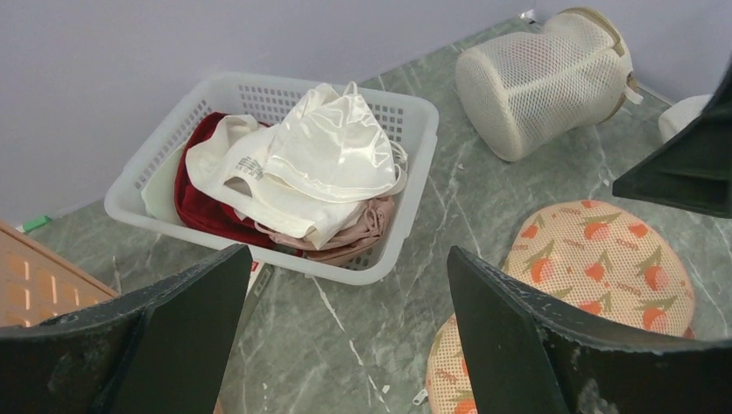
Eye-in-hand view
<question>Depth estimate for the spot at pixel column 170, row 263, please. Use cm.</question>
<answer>Approximately 49.4 centimetres.</answer>
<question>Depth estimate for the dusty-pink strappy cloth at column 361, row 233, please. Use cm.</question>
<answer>Approximately 42.9 centimetres.</answer>
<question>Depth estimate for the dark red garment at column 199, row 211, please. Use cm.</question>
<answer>Approximately 47.6 centimetres.</answer>
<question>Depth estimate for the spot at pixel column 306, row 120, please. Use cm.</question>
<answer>Approximately 46.8 centimetres.</answer>
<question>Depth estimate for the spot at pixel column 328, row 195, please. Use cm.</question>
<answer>Approximately 45.8 centimetres.</answer>
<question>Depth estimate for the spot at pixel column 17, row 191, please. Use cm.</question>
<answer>Approximately 51.2 centimetres.</answer>
